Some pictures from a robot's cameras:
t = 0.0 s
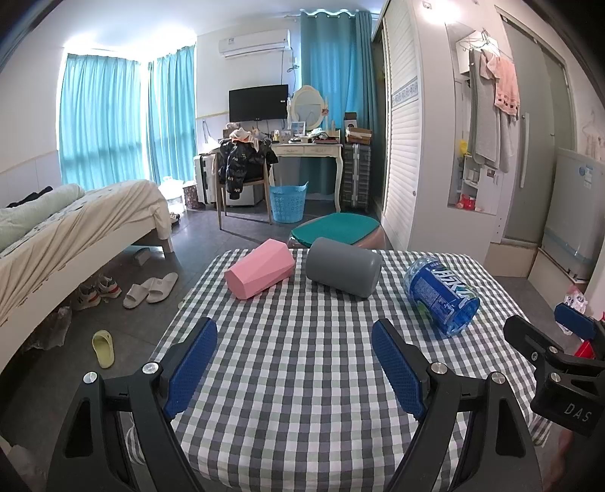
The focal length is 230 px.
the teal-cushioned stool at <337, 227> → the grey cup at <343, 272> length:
0.41m
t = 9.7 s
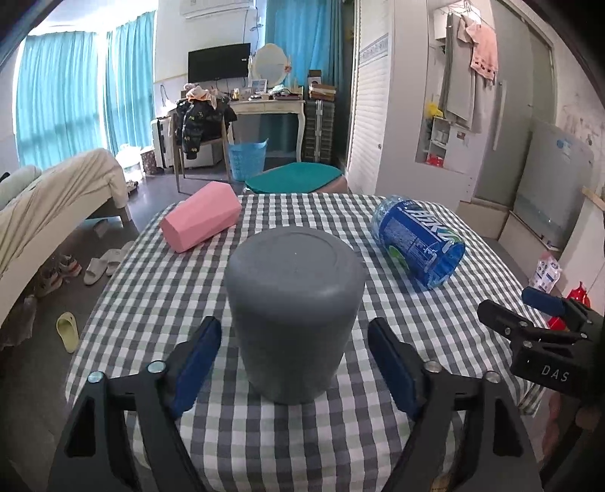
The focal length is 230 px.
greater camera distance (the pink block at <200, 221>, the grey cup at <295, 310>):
the pink block
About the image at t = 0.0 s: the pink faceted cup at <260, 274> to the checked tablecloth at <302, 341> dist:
0.11m
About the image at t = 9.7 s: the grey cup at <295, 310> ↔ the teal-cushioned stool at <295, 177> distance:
0.59m
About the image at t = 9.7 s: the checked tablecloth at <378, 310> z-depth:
0.21m
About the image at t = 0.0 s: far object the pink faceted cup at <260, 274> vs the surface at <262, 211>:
the surface at <262, 211>
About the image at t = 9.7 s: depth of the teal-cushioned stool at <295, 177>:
0.63m
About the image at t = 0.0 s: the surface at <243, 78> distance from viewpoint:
2.15m
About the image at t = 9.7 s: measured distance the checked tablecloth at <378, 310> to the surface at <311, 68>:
2.67m
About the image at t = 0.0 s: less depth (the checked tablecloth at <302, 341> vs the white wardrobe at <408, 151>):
the checked tablecloth
